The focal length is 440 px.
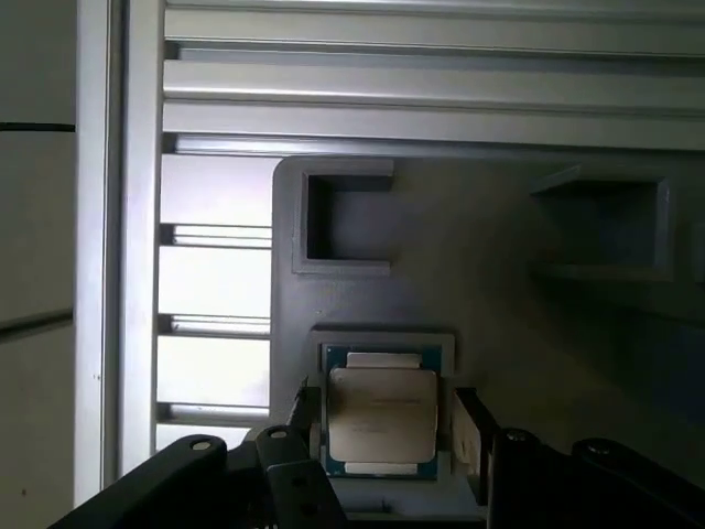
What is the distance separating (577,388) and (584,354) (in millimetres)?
15

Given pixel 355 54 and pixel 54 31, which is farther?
pixel 54 31

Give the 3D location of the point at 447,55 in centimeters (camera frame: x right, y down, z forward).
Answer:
(4.0, -9.2, 18.6)

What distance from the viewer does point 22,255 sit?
1.024 meters

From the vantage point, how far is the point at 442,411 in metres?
0.175

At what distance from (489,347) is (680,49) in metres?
0.150

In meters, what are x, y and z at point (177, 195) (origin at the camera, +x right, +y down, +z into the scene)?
(-0.077, -0.032, 0.189)

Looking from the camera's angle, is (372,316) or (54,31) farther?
(54,31)

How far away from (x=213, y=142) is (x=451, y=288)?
0.120 m

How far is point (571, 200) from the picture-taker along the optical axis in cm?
17.9

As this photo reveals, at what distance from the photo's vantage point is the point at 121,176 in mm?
191

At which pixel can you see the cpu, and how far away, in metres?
(382, 414), 0.171 metres

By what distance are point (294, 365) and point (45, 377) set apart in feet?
3.722

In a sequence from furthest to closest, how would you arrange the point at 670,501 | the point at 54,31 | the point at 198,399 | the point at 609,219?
the point at 54,31, the point at 198,399, the point at 609,219, the point at 670,501

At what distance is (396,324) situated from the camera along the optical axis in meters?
0.183

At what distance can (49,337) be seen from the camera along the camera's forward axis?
3.382 feet

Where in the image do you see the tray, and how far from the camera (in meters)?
[496, 265], 0.181 meters

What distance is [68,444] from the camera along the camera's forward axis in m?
1.044

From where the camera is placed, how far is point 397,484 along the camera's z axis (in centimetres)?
18.6
